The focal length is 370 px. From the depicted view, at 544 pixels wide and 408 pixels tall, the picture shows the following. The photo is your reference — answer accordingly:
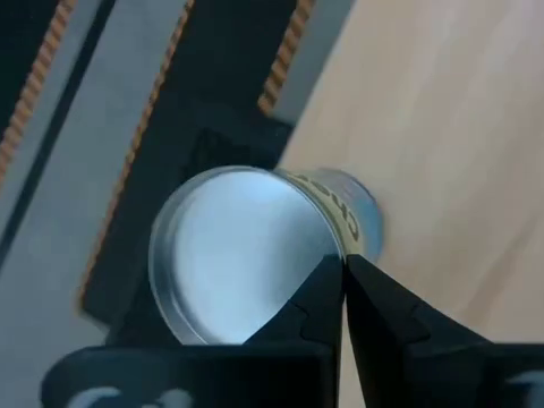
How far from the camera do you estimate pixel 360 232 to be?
5.32 inches

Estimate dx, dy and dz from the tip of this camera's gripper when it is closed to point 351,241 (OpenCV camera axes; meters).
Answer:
(0.005, -0.008, 0.011)

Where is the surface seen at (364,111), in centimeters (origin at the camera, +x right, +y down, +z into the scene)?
(5.4, -5.3, 20.7)

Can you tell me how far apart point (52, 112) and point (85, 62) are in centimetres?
24.8

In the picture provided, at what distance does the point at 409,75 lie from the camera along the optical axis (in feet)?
0.656

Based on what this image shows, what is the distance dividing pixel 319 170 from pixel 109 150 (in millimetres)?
1444

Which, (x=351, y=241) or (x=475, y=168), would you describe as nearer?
(x=351, y=241)

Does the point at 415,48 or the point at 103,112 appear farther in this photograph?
the point at 103,112

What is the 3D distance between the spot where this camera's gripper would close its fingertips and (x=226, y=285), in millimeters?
38

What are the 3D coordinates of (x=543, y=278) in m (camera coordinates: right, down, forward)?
(0.138, 0.038, 0.172)

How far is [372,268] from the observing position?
0.092m

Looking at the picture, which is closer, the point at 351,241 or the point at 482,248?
the point at 351,241

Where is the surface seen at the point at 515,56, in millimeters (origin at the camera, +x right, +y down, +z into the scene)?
(129, -79, 183)

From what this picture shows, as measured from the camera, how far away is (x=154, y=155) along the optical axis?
3.681 ft

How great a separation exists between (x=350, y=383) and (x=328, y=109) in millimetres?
158

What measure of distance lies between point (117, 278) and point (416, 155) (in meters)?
1.098

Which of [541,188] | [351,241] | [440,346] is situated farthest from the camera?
[541,188]

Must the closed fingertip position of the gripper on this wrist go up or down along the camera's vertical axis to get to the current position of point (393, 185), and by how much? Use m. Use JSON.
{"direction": "up", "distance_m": 0.031}

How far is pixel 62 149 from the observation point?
5.118 feet

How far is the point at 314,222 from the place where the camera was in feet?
0.361

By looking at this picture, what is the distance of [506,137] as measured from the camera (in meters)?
0.182

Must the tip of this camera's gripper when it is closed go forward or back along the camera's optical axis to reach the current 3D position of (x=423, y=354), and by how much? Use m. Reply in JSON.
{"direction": "back", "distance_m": 0.057}

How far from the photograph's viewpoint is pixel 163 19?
1.417m

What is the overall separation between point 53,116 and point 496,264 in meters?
1.767

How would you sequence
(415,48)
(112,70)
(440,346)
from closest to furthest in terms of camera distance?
(440,346), (415,48), (112,70)

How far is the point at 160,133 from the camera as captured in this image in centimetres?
112.8
